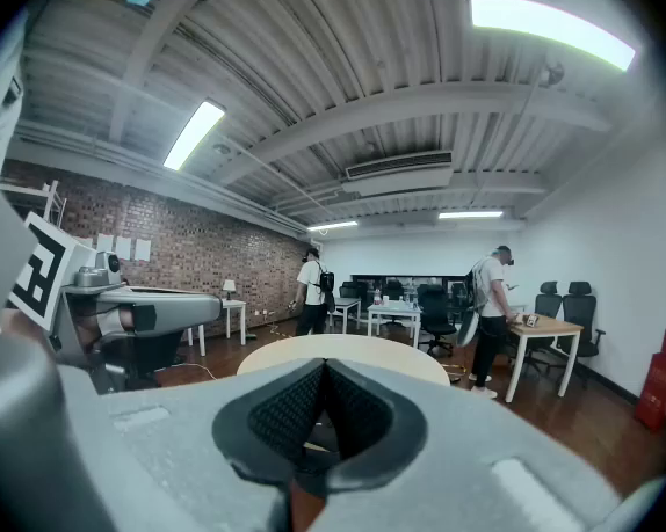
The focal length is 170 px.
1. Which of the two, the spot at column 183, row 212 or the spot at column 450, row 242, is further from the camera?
the spot at column 450, row 242
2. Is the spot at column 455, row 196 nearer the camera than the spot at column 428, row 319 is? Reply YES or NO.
NO
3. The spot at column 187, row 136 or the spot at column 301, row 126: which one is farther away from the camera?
the spot at column 301, row 126
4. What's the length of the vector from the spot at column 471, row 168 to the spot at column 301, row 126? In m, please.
2.71 m
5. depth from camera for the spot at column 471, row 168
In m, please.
2.28 m
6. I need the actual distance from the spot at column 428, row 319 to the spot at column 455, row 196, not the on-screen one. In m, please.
2.68 m
